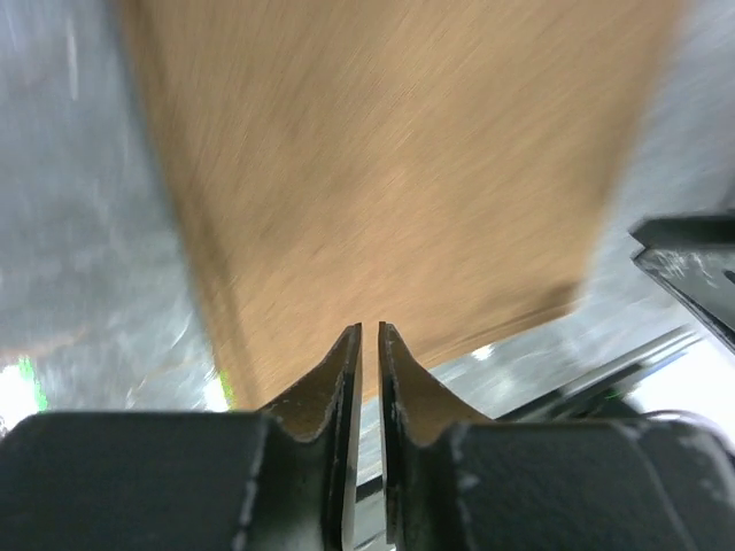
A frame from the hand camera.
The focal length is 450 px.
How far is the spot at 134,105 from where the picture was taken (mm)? 126 mm
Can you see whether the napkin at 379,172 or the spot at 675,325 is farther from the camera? The spot at 675,325
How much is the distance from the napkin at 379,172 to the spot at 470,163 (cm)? 5.2 cm
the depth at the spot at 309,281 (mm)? 198 mm
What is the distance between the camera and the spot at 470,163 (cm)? 21.4 cm
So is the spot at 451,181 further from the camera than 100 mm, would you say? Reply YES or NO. YES
